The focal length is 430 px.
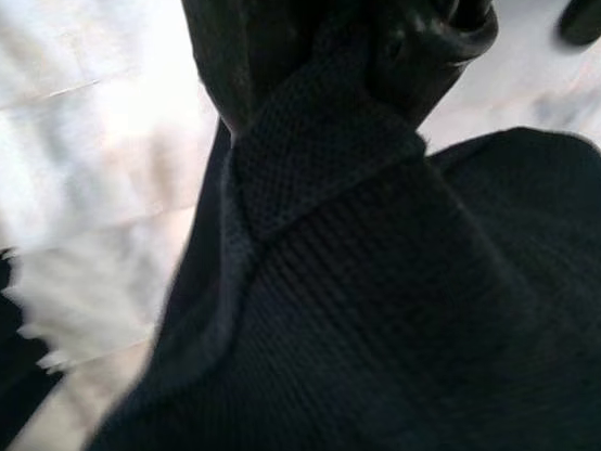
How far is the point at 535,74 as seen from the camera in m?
0.686

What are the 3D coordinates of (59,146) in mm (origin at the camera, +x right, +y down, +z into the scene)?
(-461, -150, 826)

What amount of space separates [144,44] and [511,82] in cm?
60.8

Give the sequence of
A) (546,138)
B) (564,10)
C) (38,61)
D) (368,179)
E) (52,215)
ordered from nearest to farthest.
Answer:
(368,179) < (546,138) < (564,10) < (38,61) < (52,215)

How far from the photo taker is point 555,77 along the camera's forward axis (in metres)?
0.686

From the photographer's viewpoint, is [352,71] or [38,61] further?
[38,61]

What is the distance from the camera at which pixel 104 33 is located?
2.388 feet

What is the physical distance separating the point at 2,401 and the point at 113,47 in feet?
2.193

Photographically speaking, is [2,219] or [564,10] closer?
[564,10]

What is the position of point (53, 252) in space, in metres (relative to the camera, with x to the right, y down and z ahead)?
(-0.533, 0.058, 0.936)

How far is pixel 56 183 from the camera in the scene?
0.863 m

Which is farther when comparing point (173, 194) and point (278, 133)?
point (173, 194)

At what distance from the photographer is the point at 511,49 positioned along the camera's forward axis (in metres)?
0.673

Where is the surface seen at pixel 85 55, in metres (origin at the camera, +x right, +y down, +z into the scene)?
(-0.372, -0.294, 0.748)

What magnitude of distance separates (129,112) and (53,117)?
150mm

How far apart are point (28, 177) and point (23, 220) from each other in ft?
0.350

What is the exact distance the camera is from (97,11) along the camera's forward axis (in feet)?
2.346

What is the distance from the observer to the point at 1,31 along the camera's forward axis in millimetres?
744

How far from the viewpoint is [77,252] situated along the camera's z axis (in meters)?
0.929

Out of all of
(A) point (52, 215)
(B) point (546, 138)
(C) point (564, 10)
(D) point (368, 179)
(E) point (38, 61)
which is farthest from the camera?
(A) point (52, 215)

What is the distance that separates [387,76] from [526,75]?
0.751 m

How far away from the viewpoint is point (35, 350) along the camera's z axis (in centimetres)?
85.9

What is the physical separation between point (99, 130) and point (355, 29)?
2.802 feet
